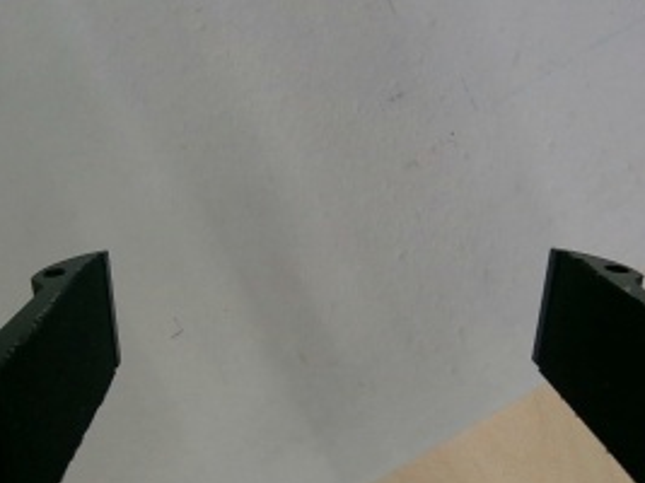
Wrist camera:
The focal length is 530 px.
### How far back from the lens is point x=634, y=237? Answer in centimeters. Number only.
25.1

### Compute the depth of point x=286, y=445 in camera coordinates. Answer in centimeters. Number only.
22.9

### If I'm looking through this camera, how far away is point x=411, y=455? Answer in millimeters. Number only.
242

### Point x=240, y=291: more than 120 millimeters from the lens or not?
yes

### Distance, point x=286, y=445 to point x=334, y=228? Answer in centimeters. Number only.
9.8

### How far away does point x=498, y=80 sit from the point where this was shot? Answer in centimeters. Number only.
22.8

